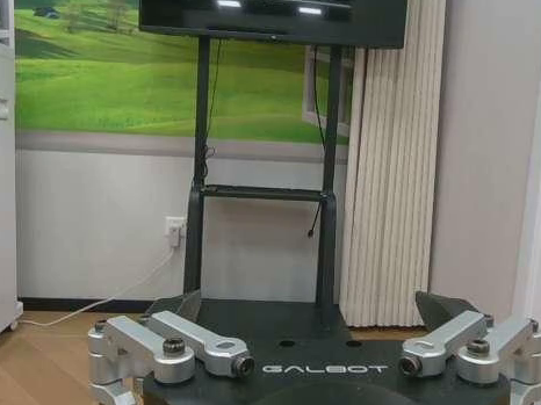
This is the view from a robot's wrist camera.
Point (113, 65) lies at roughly 1.84 m from the camera.
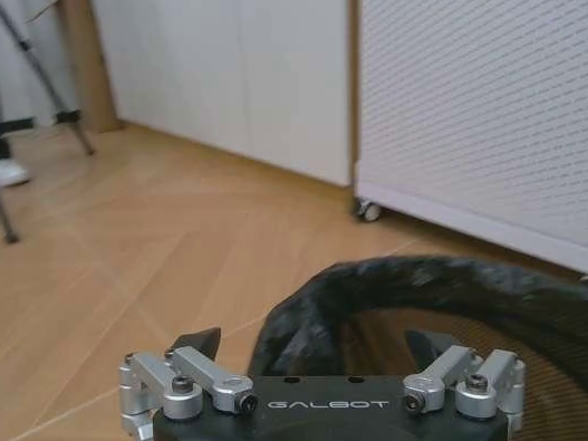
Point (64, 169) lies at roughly 1.67 m from the camera.
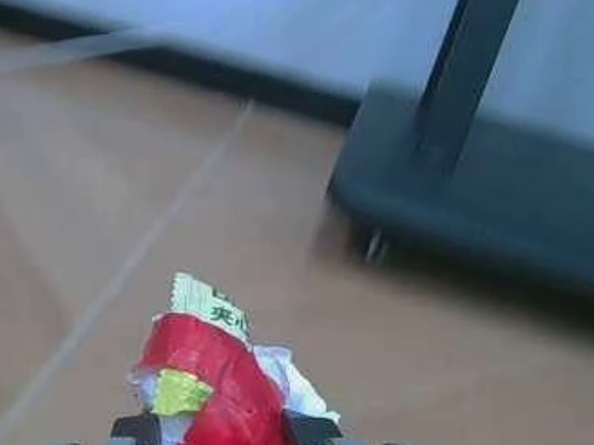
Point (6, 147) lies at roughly 0.70 m from the camera.
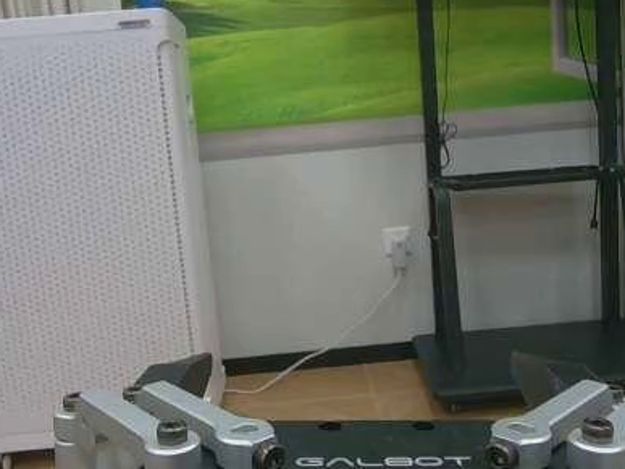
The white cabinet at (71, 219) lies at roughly 1.46 m from the camera.
